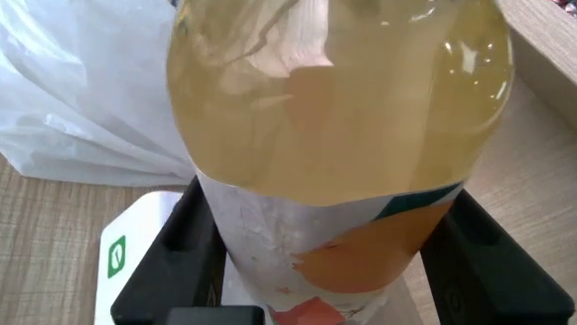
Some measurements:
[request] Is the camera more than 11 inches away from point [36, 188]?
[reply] No.
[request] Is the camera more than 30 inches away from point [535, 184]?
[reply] No.
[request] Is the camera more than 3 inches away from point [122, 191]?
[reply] Yes.
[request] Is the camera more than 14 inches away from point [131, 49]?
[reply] No.
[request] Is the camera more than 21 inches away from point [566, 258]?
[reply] No.
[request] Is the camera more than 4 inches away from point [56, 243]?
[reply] Yes.
